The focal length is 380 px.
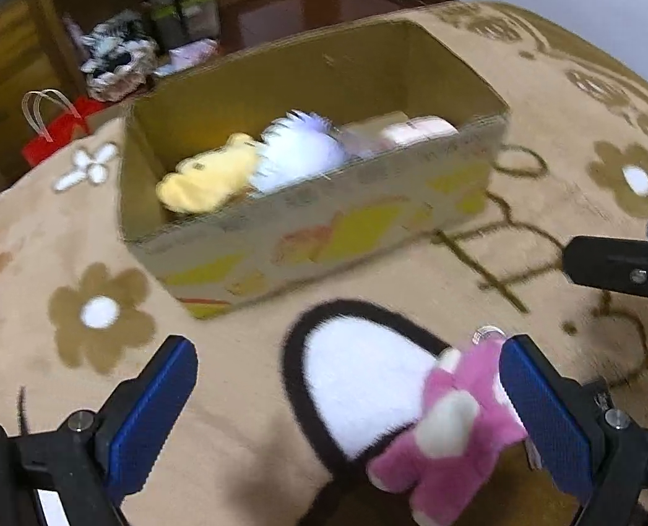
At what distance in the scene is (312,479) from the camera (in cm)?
21.3

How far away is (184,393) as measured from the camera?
0.339 ft

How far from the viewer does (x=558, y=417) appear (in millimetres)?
71

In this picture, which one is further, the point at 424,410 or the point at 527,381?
the point at 424,410

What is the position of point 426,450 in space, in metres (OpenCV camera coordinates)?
(0.055, 0.106, 0.189)

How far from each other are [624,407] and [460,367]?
0.147 m

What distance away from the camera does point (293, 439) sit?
0.227m

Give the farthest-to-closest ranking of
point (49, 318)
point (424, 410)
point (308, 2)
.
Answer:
point (308, 2), point (49, 318), point (424, 410)

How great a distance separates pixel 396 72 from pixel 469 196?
0.464ft

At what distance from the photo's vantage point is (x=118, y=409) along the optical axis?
0.076 meters

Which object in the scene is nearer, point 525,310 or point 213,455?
point 213,455

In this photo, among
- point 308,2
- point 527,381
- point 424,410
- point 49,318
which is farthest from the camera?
point 308,2

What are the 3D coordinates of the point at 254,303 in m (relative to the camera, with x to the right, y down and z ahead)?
(-0.051, 0.030, 0.279)

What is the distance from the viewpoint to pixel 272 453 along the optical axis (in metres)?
0.223

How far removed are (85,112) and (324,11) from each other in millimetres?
1304

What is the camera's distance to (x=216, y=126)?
29.9cm

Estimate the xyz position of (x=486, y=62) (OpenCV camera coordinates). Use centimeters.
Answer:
(20.4, -25.3, 40.3)

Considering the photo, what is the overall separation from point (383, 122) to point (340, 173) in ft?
0.632

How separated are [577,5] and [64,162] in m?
1.489

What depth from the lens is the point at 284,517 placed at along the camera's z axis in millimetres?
201

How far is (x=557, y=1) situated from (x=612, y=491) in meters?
1.506

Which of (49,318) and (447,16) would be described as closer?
(49,318)

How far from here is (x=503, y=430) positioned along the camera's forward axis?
0.174 m
